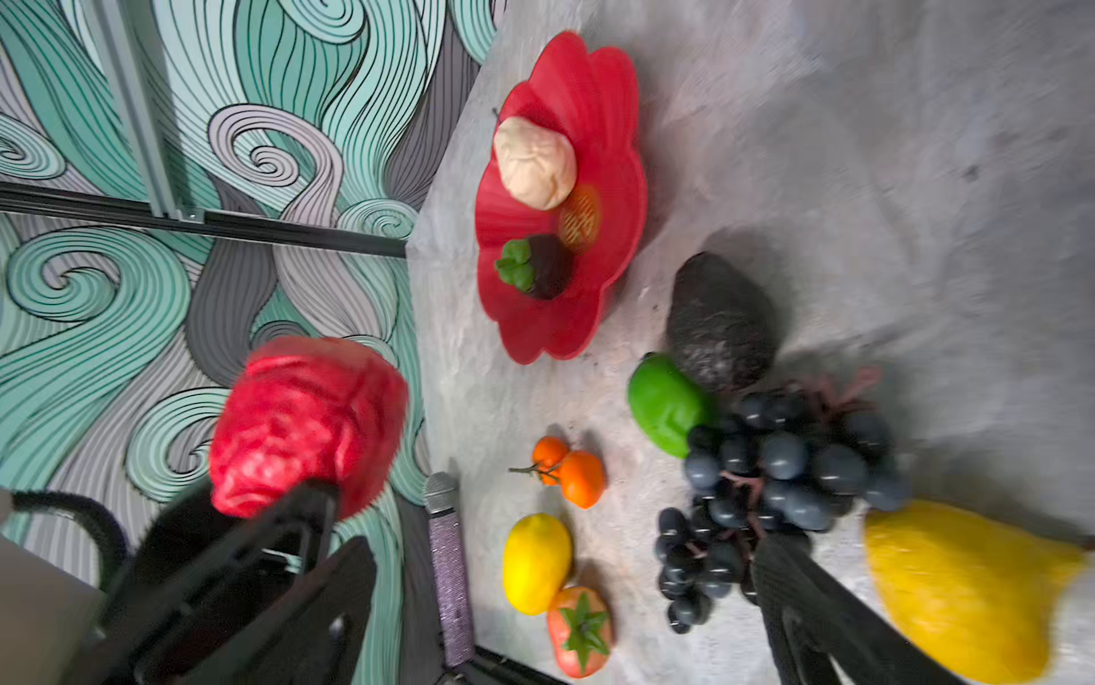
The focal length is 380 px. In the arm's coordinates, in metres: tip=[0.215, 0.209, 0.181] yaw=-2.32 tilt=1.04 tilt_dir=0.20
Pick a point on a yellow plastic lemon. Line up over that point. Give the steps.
Yellow plastic lemon: pixel (538, 552)
Where the gripper would land: (780, 475)
Offset right in the image ~ -0.216 m
Offset up in the image ~ -0.112 m
Image right, in the arm's axes = (cos(yaw), sin(yaw)) = (cos(-2.32), sin(-2.32)) = (-0.681, -0.732)
Image up, in the arm's axes = (-sin(yaw), cos(yaw)) = (0.732, -0.681)
Move = offset right * image right + offset up * image up = -0.216 * (-0.681, -0.732) + (-0.112) * (0.732, -0.681) = (0.065, 0.234) m
Goal = tip + move = (0.215, 0.209) + (0.065, 0.234) = (0.280, 0.443) m
Length of the move = sqrt(0.065**2 + 0.234**2) = 0.243 m
Already lined up (within 0.02 m)? 0.243 >= 0.02, so no
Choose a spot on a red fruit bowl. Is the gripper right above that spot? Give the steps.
Red fruit bowl: pixel (579, 91)
Where the gripper would land: (780, 475)
Offset right in the image ~ -0.167 m
Offset up in the image ~ 0.259 m
Image right, in the arm's axes = (cos(yaw), sin(yaw)) = (cos(-2.32), sin(-2.32)) = (-0.681, -0.732)
Image up, in the arm's axes = (-sin(yaw), cos(yaw)) = (0.732, -0.681)
Move = offset right * image right + offset up * image up = -0.167 * (-0.681, -0.732) + 0.259 * (0.732, -0.681) = (0.303, -0.054) m
Goal = tip + move = (0.215, 0.209) + (0.303, -0.054) = (0.518, 0.155) m
Length of the move = sqrt(0.303**2 + (-0.054)**2) = 0.308 m
Lined up (within 0.02 m)? 0.308 >= 0.02, so no
